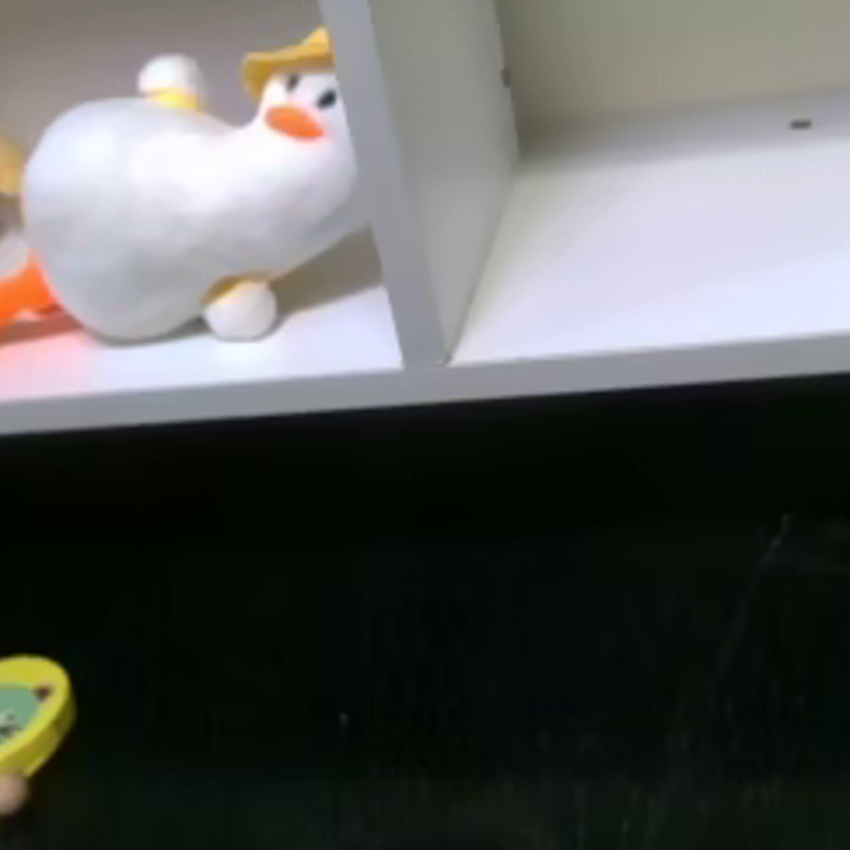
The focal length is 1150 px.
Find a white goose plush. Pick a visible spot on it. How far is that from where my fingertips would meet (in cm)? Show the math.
Where the fingertips would meet: at (473, 681), depth ≈ 9.9 cm
White goose plush: at (183, 208), depth ≈ 34.1 cm
Forward = object depth - fingertip depth = 34.1 - 9.9 = 24.2 cm
Right of the fingertips ≈ -8.5 cm
Down from the fingertips ≈ -6.7 cm
Distance = √(forward² + right² + down²) = √(24.2² + (-8.5)² + (-6.7)²) = 26.5 cm
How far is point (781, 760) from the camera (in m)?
0.292
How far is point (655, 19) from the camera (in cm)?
47.0
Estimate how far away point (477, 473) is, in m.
0.425
